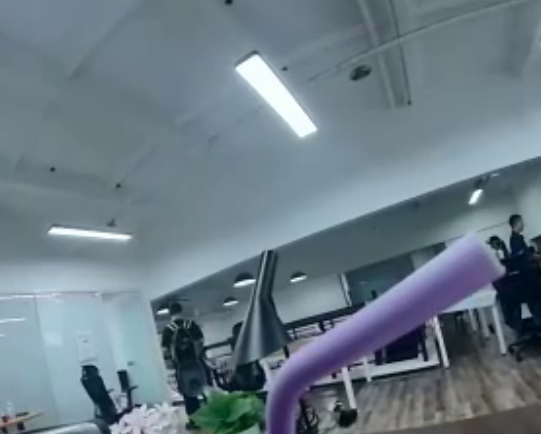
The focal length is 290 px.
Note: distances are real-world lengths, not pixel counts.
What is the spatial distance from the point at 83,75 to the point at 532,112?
497.5 cm

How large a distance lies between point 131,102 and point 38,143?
126.9cm

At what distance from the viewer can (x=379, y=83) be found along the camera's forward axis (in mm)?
3608

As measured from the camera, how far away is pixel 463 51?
3006 millimetres

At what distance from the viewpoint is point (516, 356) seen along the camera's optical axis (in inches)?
84.84

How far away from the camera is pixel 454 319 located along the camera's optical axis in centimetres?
485.3

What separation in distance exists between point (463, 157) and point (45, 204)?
575.7cm

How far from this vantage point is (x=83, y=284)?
4.442 meters

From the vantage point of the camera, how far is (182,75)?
10.048 ft

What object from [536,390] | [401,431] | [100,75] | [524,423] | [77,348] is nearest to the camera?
[524,423]

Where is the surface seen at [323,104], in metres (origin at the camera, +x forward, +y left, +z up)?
(3.840, -0.657, 1.468)

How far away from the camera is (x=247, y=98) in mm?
3567

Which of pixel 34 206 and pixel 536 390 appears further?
pixel 34 206

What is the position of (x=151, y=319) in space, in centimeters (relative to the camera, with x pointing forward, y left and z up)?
(516.3, 229.8, -184.8)

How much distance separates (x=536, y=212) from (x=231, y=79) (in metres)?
5.238

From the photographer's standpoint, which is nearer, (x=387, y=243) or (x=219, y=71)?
(x=219, y=71)

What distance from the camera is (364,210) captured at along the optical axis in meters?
3.824
